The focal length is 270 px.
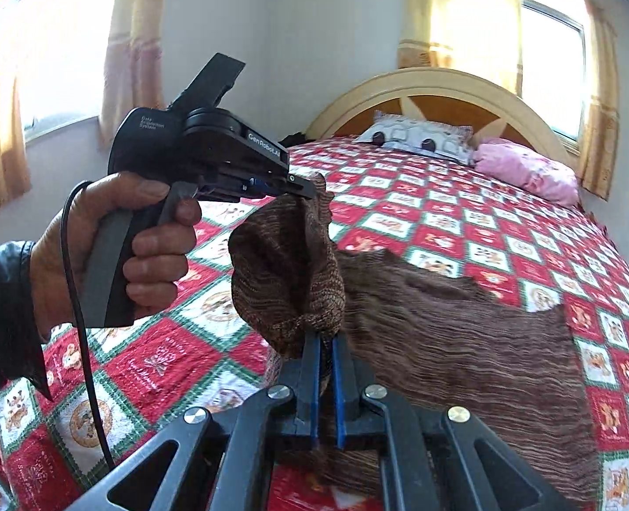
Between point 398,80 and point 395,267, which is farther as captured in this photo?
point 398,80

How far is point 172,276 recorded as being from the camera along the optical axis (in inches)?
5.85

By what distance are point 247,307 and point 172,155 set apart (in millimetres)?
100

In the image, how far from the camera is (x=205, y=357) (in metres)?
0.214

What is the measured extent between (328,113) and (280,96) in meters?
0.445

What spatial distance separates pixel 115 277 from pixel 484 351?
29.8cm

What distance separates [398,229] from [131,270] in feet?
1.290

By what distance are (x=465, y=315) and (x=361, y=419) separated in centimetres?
23.9

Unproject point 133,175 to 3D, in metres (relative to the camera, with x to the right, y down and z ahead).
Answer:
(-0.103, -0.047, 0.123)

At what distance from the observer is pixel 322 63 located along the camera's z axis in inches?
59.52

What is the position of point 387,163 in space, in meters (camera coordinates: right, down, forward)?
(0.269, -0.348, 0.942)

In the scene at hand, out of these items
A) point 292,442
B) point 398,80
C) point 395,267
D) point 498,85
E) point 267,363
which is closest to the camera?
point 292,442

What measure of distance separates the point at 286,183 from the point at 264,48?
2136mm

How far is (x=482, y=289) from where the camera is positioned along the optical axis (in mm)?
274

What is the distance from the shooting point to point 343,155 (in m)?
1.024

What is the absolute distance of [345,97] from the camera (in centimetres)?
152.6

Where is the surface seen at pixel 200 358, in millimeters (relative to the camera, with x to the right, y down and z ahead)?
(-102, 90, 211)

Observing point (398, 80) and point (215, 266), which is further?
point (398, 80)

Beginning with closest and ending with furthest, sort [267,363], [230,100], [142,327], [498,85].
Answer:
[267,363] → [142,327] → [498,85] → [230,100]

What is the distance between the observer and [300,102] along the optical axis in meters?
1.715

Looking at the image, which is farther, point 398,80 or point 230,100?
point 230,100

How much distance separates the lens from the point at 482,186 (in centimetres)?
79.0

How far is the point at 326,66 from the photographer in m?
1.513
